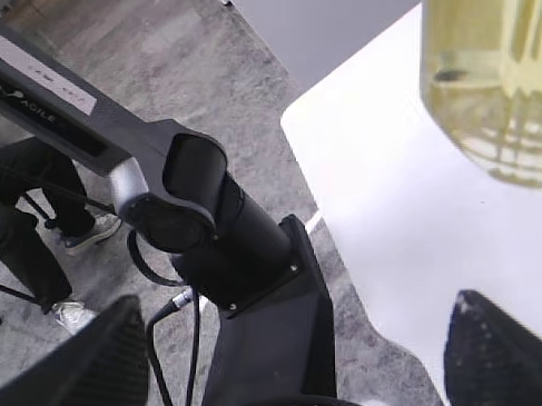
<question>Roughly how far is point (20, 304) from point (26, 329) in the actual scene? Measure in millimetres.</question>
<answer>61</answer>
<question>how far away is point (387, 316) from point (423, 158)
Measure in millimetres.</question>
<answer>174</answer>
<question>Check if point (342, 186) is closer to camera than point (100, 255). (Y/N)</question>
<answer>Y</answer>
